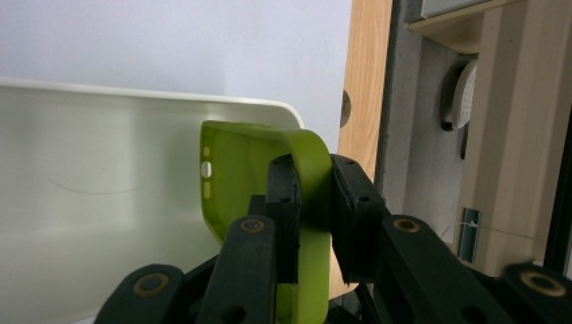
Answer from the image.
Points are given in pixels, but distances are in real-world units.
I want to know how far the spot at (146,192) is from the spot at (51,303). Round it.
9 cm.
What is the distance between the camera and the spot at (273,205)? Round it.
8 cm.
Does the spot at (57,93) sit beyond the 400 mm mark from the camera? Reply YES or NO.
NO.
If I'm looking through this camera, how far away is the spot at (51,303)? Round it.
19 cm.
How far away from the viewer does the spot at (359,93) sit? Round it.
37 cm.
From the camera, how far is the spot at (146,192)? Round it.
22 cm.
